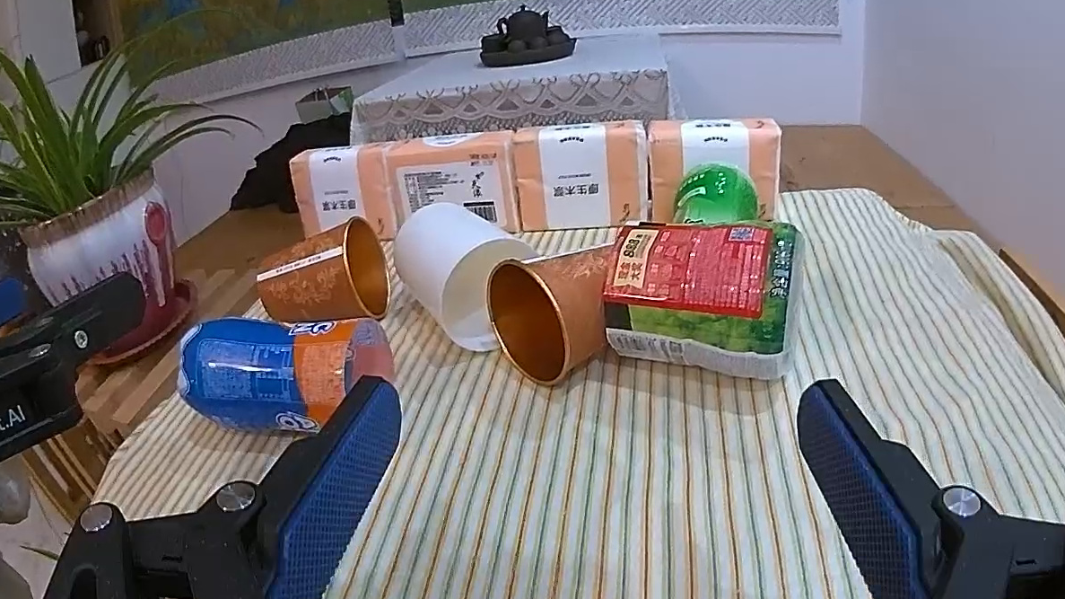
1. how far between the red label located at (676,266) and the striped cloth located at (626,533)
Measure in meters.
Approx. 0.132 metres
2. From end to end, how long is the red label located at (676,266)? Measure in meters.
Approx. 0.078 metres
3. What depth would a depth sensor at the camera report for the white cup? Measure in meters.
Approx. 0.321 metres
